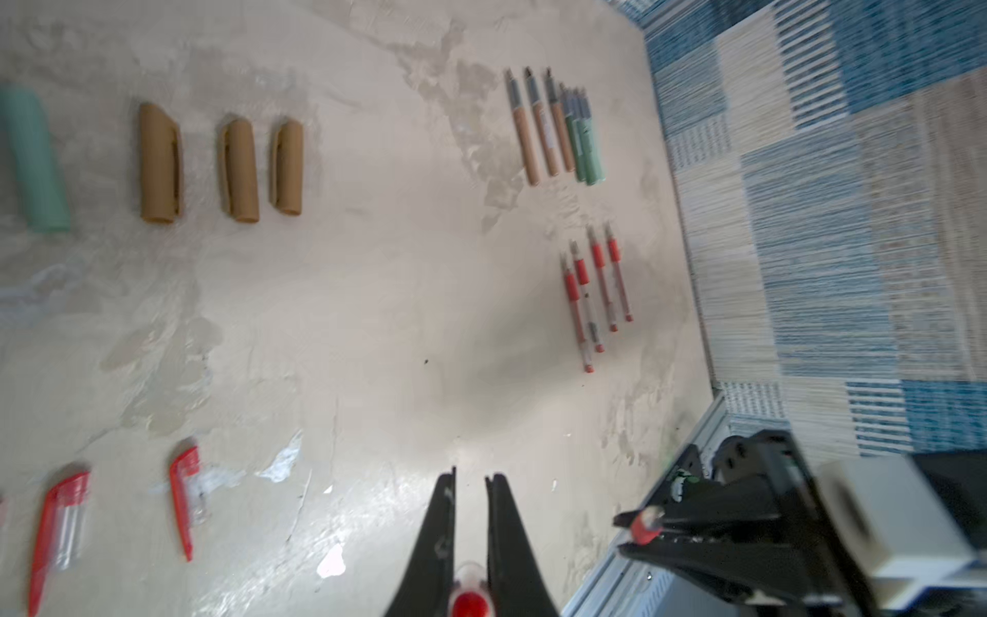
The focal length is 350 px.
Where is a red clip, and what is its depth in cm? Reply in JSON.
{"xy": [63, 508], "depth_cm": 15.5}
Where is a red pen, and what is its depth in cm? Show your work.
Pixel: (611, 240)
Opposite edges: (607, 223), (629, 321)
Apparent size = √((629 - 607)² + (321 - 223)²) = 100 px
Real size ≈ 13.8 cm
Distance from the camera = focal length × real size / apparent size = 350 × 13.8 / 100 = 48.3 cm
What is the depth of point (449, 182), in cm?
32.0
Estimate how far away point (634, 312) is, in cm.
52.3
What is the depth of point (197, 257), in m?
0.20
